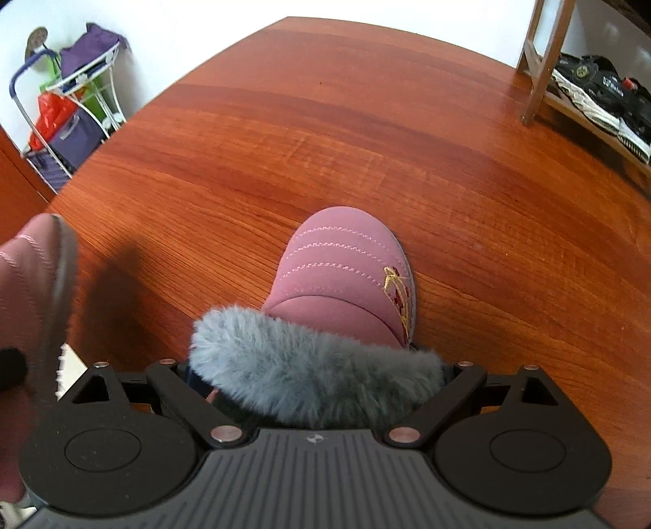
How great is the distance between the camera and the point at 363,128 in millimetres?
281

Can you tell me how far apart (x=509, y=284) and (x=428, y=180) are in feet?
0.373

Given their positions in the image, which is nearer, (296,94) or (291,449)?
(291,449)

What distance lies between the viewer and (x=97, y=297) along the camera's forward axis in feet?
0.701

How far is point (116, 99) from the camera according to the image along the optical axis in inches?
36.36

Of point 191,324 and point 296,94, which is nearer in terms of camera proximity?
point 191,324

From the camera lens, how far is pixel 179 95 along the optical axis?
0.349 meters

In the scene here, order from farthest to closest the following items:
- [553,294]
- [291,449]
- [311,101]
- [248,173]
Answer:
1. [311,101]
2. [248,173]
3. [553,294]
4. [291,449]

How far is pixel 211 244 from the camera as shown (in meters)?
0.228

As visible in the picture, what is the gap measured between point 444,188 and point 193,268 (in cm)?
21.9

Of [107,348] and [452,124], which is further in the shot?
[452,124]

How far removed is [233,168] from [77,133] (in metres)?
1.278

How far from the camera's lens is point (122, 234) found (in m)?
0.241

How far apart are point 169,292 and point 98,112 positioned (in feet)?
4.209

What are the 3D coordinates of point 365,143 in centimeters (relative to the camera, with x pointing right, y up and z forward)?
(4.9, 12.4, 27.0)

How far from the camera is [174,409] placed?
64 millimetres

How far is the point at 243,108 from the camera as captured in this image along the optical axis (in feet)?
1.023

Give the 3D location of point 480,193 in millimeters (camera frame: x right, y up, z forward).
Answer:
(149, 71, 236)

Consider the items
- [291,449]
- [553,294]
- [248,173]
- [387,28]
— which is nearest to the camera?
[291,449]

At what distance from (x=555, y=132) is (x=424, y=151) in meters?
0.240

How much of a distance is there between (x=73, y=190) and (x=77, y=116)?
110.1cm

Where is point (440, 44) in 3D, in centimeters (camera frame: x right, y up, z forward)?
(23.0, 41.4, 40.0)

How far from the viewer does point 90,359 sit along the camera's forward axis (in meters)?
0.190
